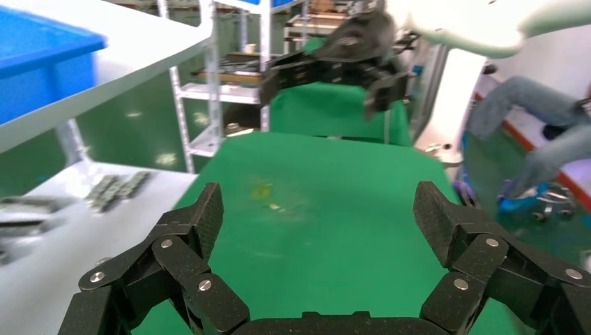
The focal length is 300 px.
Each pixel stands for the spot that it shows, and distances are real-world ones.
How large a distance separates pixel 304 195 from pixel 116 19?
1.690 ft

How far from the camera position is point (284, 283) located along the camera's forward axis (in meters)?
0.440

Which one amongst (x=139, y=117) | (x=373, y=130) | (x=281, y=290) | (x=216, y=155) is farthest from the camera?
(x=139, y=117)

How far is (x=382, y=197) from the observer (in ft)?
2.008

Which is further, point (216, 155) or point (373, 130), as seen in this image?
point (373, 130)

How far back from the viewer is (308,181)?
0.645 metres

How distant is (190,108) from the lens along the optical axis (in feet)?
8.668

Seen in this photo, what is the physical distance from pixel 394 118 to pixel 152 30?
2.731 ft

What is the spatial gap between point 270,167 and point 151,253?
0.575 metres

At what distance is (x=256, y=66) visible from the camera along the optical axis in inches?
56.52

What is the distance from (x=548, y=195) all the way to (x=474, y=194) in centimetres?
41.6

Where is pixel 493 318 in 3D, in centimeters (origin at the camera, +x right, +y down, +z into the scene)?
(26.2, 19.6, 40.0)

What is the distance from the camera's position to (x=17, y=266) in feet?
1.739

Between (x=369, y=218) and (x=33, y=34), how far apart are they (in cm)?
61.9

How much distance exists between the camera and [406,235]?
528mm

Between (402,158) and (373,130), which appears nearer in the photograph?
(402,158)

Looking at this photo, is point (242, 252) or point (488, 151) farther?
point (488, 151)

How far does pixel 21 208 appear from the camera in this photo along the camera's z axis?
638mm

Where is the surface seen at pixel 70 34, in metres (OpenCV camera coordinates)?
(-0.321, -0.194, 0.427)

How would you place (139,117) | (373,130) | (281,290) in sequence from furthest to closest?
(139,117) > (373,130) > (281,290)

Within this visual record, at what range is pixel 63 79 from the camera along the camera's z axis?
38.5 centimetres

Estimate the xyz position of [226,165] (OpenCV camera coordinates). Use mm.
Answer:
(-157, -12, 678)

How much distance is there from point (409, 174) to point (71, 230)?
0.721 m
